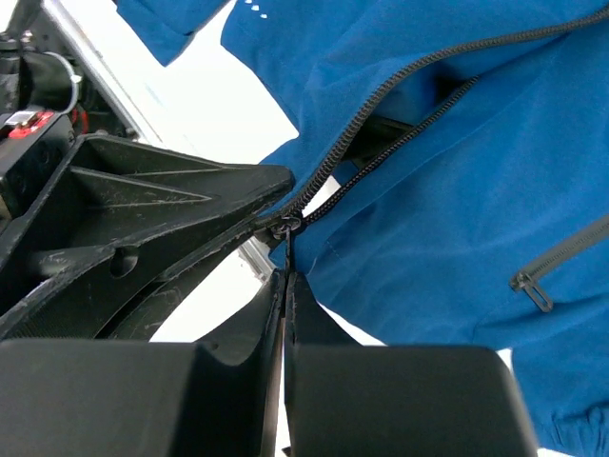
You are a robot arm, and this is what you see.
depth of the surface at <129, 191>: 5.1 in
the zipper slider at <286, 228> camera depth: 6.0 in
camera-to-blue jacket at <457, 190> distance: 10.1 in
distant one of the surface at <465, 304>, the surface at <540, 73>: the surface at <465, 304>
